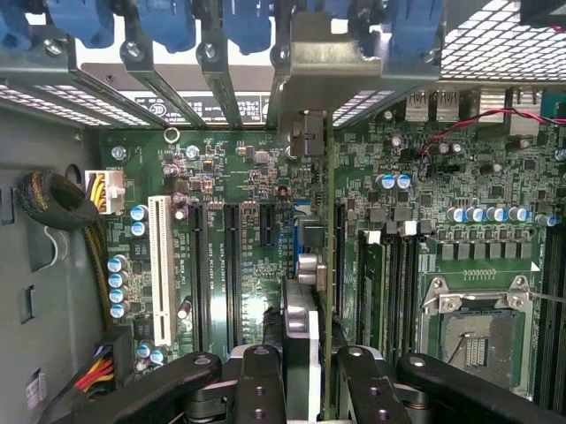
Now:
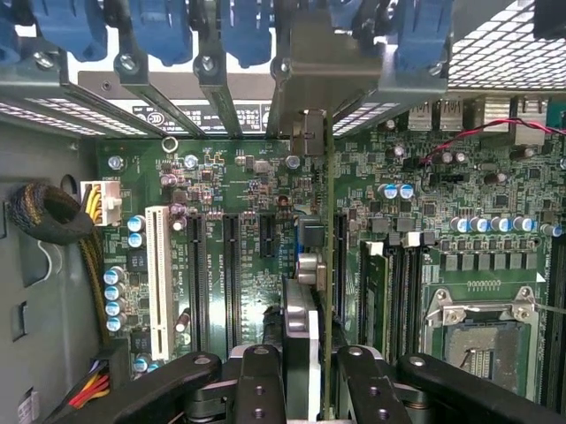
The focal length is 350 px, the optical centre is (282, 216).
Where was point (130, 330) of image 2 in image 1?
[133, 317]
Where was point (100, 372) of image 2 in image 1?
[104, 356]
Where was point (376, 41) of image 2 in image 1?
[371, 30]
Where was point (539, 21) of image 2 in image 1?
[525, 8]
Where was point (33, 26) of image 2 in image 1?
[42, 15]
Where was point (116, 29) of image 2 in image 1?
[122, 17]
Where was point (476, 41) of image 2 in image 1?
[469, 30]
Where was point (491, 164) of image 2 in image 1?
[487, 155]
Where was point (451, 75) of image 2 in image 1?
[446, 66]
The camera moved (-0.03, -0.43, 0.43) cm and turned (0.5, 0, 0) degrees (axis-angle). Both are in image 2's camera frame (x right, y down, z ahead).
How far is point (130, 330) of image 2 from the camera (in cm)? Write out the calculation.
Same point in image 1: (133, 317)
Lens distortion: small
Corrected for the turn = (133, 317) rotated by (-0.5, 0, 0) degrees = (133, 320)
Parallax in y = 320 - 330 = -10 px
Pixels from centre = 320 - 216 = 104 px
Depth = (focal length * move down - pixels from centre * move ahead) / parallax = (350 * (-0.43) - 104 * 0.43) / (-10) = (-150.5 - 44.72) / (-10) = -195.22 / (-10) = 19.5 cm
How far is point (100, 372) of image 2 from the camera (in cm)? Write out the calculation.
Same point in image 1: (104, 356)
Lens distortion: small
Corrected for the turn = (104, 356) rotated by (-0.5, 0, 0) degrees = (103, 360)
Parallax in y = 360 - 372 = -12 px
Pixels from centre = 360 - 216 = 144 px
Depth = (focal length * move down - pixels from centre * move ahead) / parallax = (350 * (-0.43) - 144 * 0.43) / (-12) = (-150.5 - 61.92) / (-12) = -212.42 / (-12) = 17.7 cm
